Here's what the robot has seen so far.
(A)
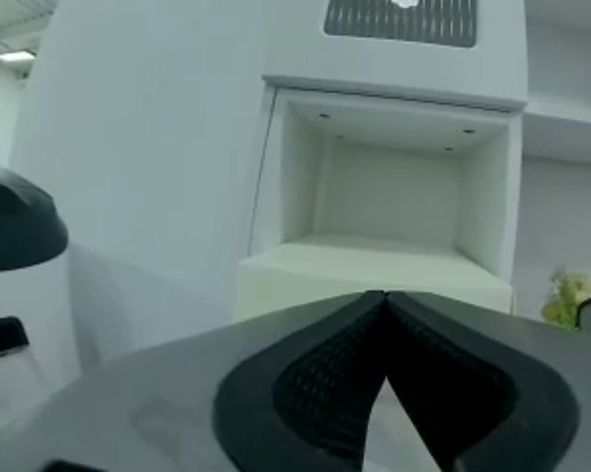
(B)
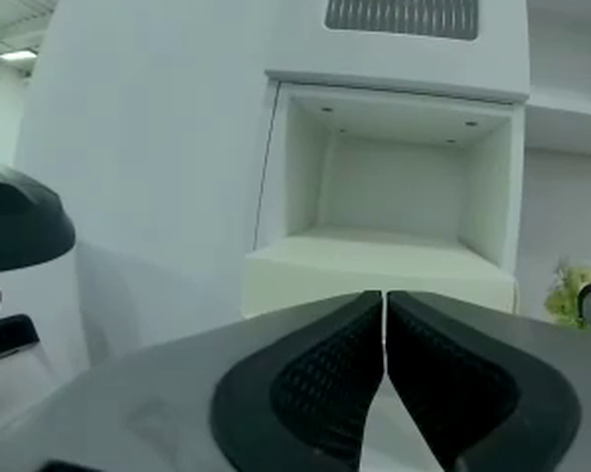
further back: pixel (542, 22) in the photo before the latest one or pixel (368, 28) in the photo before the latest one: Pixel (542, 22) in the photo before the latest one
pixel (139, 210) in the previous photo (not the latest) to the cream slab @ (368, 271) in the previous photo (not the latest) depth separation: 41 cm
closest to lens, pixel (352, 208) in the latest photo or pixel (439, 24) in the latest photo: Pixel (439, 24) in the latest photo
